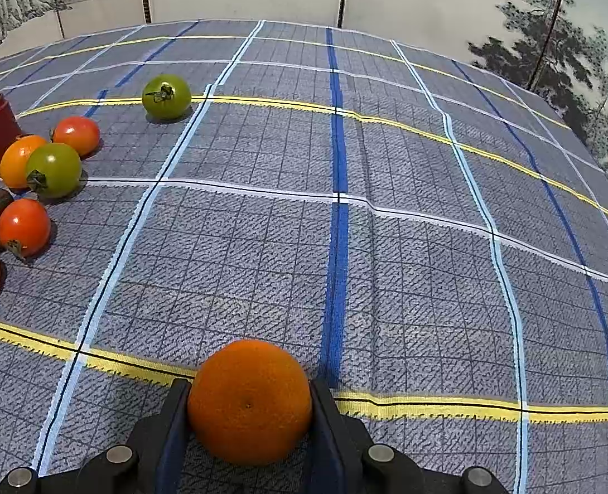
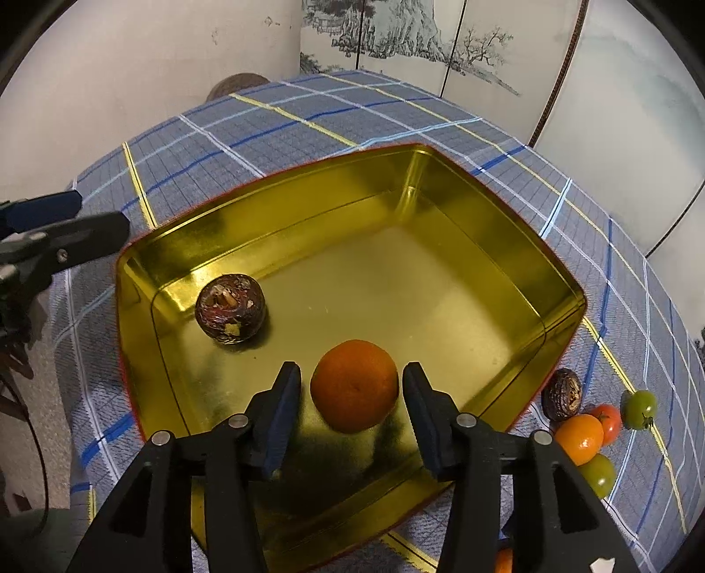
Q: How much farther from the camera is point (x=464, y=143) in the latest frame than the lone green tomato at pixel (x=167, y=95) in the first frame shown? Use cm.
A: 9.5 centimetres
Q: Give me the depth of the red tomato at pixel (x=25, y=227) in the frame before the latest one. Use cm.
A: ~13.0 centimetres
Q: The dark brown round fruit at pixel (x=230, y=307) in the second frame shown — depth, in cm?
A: ~12.9 centimetres
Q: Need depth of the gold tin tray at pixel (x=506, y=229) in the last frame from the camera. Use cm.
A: ~16.3 centimetres
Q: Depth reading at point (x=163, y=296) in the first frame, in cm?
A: ~14.0 centimetres
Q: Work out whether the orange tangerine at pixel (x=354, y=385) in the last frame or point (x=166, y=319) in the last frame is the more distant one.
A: point (x=166, y=319) in the last frame
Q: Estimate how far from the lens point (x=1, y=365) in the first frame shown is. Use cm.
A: ~10.4 centimetres
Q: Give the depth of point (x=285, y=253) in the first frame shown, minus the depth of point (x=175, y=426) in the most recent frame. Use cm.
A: 6.2 centimetres
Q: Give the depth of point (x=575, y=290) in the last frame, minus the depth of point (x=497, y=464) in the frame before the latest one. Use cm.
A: 2.0 centimetres
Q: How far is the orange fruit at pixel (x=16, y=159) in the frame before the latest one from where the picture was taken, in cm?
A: ~15.9 centimetres
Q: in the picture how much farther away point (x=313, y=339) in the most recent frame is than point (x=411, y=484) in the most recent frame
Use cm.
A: ~4.7 centimetres
